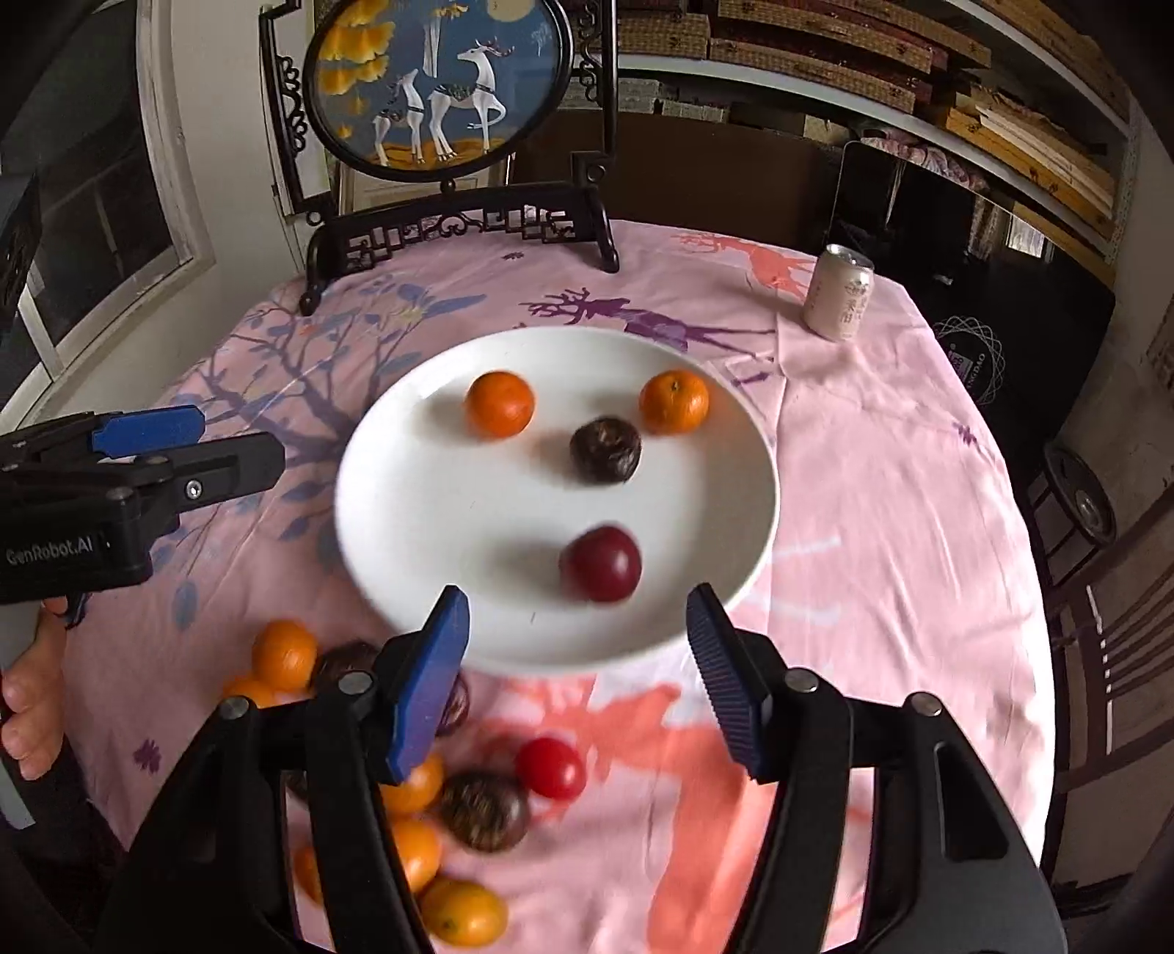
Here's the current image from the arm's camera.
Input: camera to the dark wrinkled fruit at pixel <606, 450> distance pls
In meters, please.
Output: 0.258 meters.
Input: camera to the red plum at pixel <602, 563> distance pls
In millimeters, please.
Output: 198 millimeters.
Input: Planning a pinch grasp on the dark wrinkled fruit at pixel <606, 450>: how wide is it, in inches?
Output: 1.7 inches.
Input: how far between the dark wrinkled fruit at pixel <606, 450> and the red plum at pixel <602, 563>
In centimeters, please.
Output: 8.1 centimeters.
